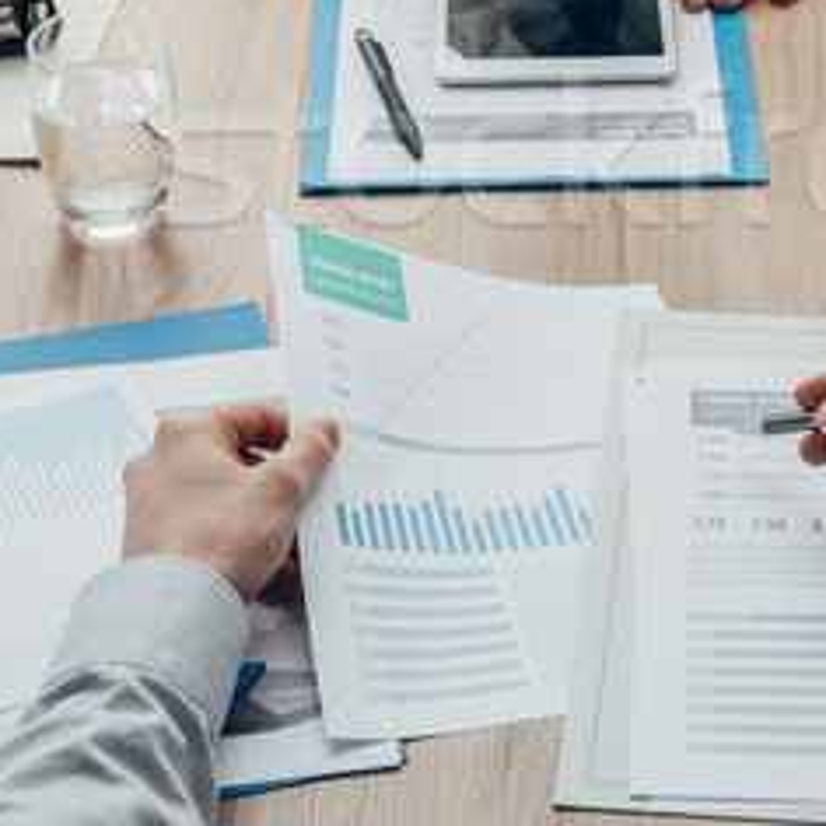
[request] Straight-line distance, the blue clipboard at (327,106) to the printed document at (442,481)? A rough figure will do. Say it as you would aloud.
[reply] Thirty-two centimetres.
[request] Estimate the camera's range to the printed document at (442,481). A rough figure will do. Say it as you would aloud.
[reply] One hundred forty-two centimetres.
